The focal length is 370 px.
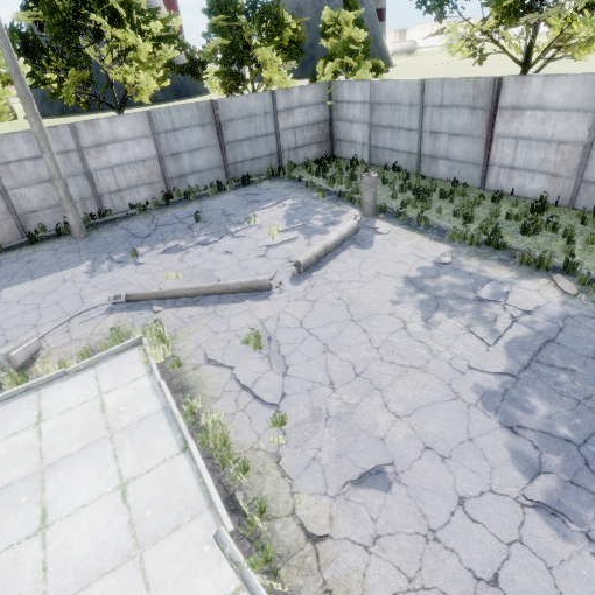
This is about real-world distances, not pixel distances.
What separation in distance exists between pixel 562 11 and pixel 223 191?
12925 mm

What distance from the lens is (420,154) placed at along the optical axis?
15.4 meters

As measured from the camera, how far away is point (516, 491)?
4987 millimetres

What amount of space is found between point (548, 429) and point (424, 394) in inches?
65.8

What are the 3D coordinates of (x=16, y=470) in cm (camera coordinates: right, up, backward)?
(-425, -260, -560)

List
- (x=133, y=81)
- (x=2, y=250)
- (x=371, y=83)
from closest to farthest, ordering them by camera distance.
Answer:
(x=2, y=250), (x=371, y=83), (x=133, y=81)

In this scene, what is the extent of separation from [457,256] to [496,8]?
27.3 feet

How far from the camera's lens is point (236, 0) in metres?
17.1

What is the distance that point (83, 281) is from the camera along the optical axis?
10.4 metres

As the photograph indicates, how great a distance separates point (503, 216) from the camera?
11.8 metres

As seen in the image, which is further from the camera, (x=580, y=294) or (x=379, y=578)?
(x=580, y=294)

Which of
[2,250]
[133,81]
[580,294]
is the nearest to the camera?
[580,294]

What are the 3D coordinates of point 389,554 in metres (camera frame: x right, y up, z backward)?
(1.01, -2.87, -4.49)

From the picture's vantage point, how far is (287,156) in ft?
60.6

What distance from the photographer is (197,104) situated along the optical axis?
49.9ft

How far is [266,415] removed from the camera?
6.15 metres

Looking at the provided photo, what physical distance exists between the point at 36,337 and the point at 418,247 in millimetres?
9533

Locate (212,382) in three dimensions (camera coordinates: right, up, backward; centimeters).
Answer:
(-156, -151, -684)

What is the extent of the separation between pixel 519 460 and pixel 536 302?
13.1 ft

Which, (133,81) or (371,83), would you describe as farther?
(133,81)

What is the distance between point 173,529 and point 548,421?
5389 millimetres

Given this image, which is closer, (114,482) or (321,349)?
(114,482)

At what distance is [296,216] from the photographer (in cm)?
1324
